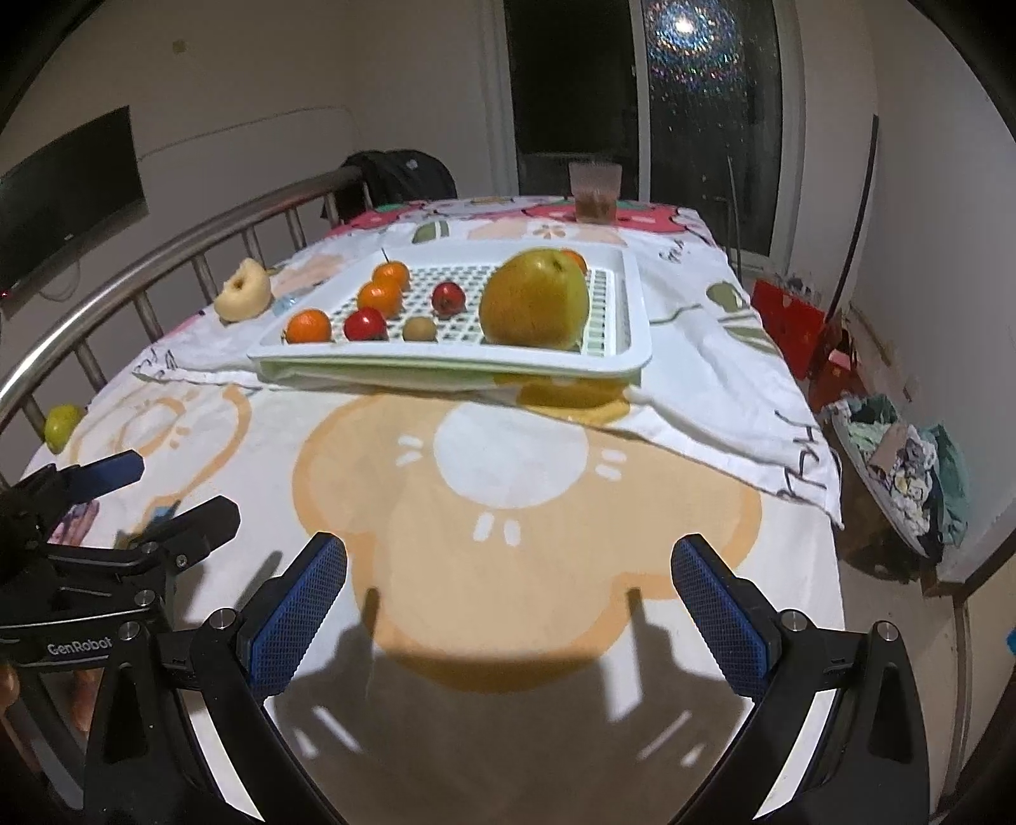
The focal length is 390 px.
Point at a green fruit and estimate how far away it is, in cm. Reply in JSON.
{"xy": [534, 302], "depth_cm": 21.6}
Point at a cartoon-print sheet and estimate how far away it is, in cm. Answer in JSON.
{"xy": [509, 660], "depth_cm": 13.1}
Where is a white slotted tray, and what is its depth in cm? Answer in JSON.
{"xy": [615, 339], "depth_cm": 27.3}
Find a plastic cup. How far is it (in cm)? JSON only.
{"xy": [594, 181], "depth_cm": 52.8}
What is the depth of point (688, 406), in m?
0.214
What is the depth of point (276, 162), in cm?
144.4
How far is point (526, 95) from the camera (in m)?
1.567
